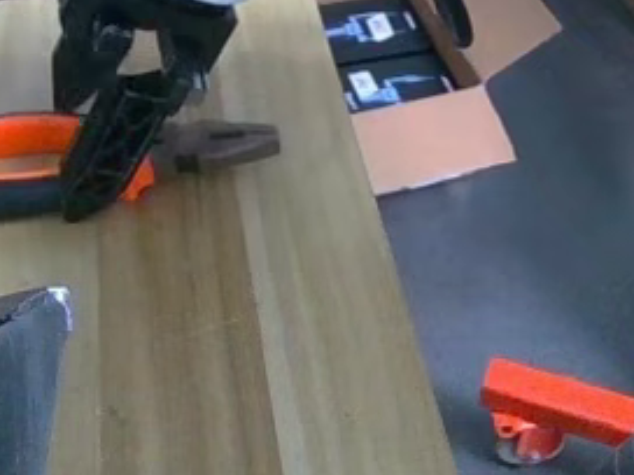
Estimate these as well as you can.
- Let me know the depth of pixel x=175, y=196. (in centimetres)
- 37.2 centimetres
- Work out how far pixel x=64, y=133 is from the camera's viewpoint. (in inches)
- 15.5 inches
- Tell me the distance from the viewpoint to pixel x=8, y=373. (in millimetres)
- 84 millimetres
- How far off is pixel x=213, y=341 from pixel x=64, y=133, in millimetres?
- 130 millimetres
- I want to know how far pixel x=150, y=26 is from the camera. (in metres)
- 0.313 metres
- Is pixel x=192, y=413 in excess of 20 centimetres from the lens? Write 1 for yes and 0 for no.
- 1
